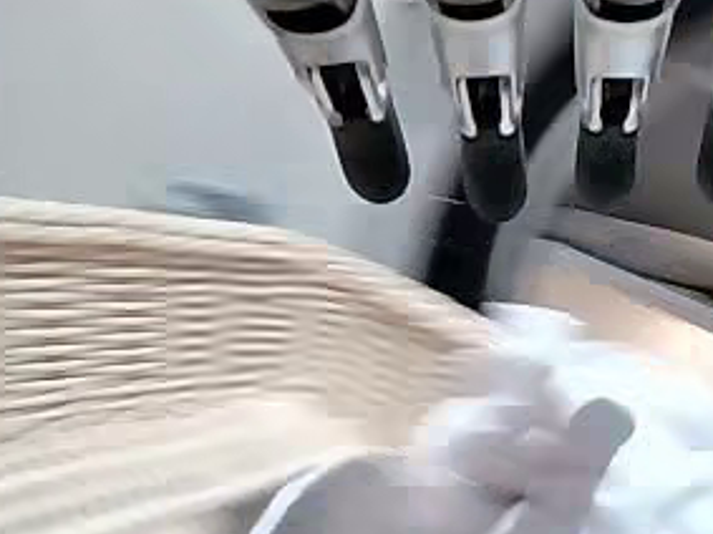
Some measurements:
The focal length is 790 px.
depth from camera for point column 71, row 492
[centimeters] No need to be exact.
28

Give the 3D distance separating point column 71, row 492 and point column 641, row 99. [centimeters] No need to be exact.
22

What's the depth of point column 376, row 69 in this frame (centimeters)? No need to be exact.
15

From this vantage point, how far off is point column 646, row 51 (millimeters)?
149

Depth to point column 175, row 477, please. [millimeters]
303

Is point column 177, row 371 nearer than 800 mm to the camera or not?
yes

